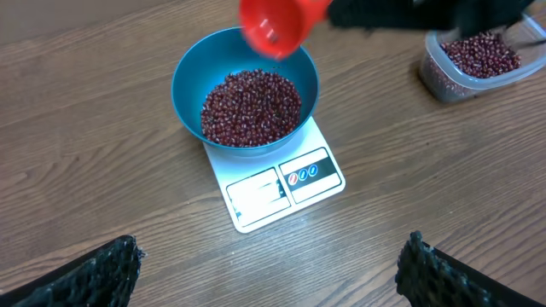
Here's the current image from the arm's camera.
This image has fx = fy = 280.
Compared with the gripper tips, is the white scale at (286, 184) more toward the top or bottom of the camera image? Top.
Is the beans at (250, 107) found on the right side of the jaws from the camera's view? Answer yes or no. No.
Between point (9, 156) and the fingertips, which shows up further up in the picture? Point (9, 156).
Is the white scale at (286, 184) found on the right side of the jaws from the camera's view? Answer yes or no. Yes.
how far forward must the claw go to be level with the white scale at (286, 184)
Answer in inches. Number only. 9.1
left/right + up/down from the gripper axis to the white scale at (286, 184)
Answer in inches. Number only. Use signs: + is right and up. 0.6, -4.7
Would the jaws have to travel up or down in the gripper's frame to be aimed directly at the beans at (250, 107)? down
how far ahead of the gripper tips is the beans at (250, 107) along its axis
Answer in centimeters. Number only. 27.6
